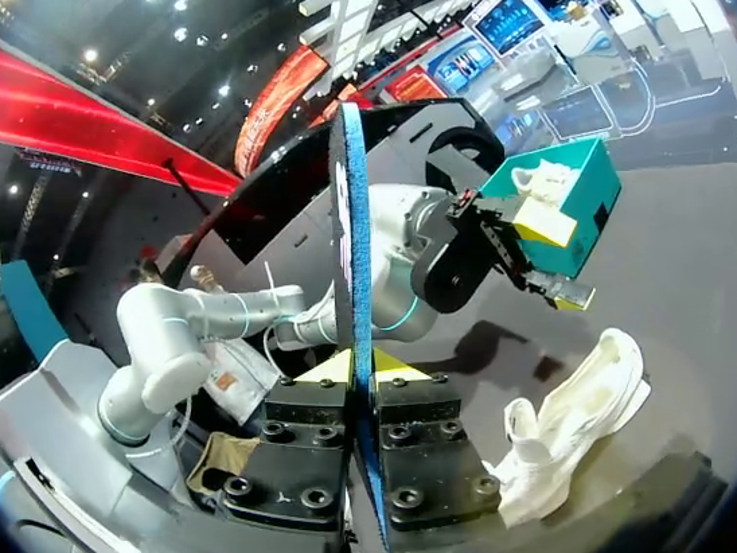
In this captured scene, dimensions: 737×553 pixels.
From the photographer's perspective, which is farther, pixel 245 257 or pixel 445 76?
pixel 445 76

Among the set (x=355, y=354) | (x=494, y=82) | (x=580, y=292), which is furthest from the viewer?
(x=494, y=82)

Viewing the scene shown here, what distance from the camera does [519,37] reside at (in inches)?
164.99

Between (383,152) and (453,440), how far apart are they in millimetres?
2818

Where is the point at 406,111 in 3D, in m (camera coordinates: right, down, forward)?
(0.409, -1.705, 2.585)

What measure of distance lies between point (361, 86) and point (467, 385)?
685.0 cm

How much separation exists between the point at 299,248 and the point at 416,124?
5.659 ft

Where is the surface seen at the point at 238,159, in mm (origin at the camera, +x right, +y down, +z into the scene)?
(-2906, -2559, 5501)

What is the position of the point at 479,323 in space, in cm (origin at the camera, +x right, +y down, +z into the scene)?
(24.9, 11.0, 60.3)

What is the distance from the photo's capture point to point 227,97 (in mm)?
4846

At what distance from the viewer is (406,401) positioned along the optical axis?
0.080 metres

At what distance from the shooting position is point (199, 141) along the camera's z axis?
507.8 cm

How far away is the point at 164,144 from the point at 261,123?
2.295m

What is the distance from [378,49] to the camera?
5.383 metres

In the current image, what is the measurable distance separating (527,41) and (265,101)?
6.358 metres

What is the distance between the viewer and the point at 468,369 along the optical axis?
1.735 ft

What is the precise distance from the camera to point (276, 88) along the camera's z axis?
200.56 inches

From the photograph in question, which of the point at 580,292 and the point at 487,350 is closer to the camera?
the point at 580,292

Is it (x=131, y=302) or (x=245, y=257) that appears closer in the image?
(x=131, y=302)

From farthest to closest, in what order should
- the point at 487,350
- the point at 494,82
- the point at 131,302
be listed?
1. the point at 494,82
2. the point at 487,350
3. the point at 131,302

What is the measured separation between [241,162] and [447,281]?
6524 millimetres

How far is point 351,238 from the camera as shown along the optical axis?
95 mm

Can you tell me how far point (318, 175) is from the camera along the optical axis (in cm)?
268.3
